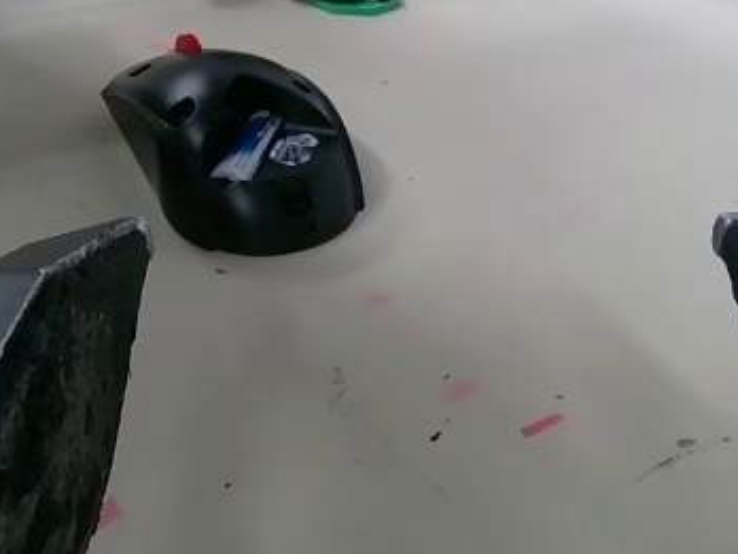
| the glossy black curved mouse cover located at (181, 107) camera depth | 10 inches |
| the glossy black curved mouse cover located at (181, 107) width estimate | 2 inches |
